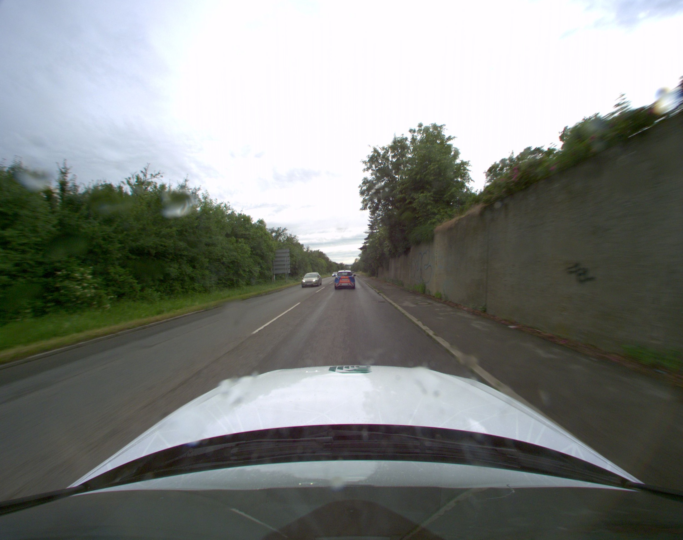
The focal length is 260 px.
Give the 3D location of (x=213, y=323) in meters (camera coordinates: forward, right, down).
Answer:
(7.98, -4.14, 1.70)

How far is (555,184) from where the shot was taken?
5.19m

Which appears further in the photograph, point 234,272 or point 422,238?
point 234,272

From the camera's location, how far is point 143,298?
13.6 metres

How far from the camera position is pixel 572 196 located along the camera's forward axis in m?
4.76

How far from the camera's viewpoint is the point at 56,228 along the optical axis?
32.1 feet

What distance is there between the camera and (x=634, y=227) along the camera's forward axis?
3.70 meters

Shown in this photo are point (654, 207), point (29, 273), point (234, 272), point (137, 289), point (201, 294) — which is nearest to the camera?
point (654, 207)

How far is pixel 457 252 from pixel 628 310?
625cm

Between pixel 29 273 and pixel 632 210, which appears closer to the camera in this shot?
pixel 632 210

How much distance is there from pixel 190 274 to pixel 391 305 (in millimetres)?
14378

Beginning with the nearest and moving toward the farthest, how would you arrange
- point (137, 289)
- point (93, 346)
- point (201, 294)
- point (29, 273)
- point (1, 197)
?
point (93, 346) < point (1, 197) < point (29, 273) < point (137, 289) < point (201, 294)

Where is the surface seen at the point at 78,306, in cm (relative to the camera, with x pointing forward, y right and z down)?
(1042, -1092, 154)

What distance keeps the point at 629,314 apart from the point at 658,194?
5.46ft

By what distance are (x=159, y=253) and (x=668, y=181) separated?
854 inches

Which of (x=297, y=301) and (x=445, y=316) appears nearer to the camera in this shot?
(x=445, y=316)

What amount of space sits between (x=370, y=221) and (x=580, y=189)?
4707 centimetres

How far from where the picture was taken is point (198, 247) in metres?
18.2

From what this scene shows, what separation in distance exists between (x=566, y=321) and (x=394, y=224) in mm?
13994

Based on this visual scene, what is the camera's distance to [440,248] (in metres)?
11.8

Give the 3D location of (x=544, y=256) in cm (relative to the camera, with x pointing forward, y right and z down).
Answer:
(541, 419, -24)

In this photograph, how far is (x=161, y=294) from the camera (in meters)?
15.4

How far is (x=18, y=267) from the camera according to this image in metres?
8.59
